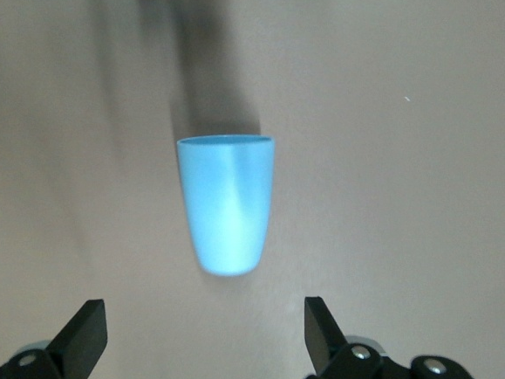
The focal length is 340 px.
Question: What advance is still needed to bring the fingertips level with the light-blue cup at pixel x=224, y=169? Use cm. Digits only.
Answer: 7.4

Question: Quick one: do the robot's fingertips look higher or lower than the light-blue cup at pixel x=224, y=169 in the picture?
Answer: lower

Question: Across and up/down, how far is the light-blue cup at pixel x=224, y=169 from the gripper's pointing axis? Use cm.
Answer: right 0.9 and up 5.9

